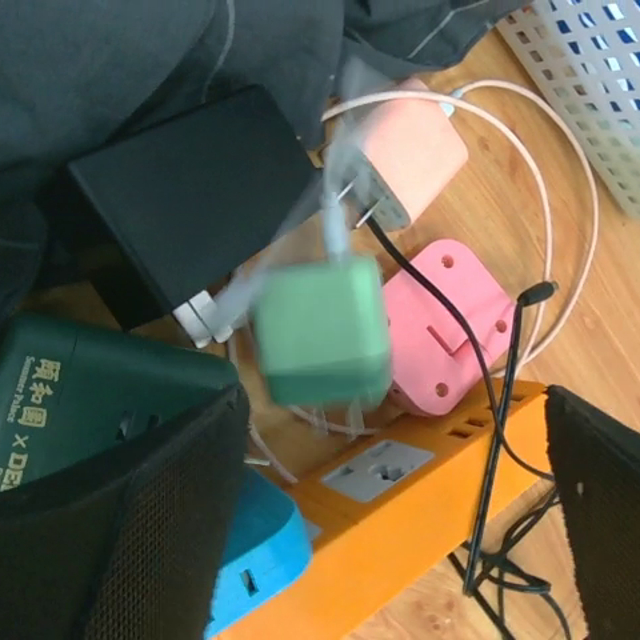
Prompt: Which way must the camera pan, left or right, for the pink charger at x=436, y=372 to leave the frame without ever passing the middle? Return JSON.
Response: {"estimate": "left"}

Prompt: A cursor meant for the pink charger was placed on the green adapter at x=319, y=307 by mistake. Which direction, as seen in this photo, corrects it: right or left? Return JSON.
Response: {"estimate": "right"}

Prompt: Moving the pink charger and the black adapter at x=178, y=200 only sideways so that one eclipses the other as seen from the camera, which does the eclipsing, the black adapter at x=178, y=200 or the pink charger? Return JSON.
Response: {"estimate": "the black adapter"}

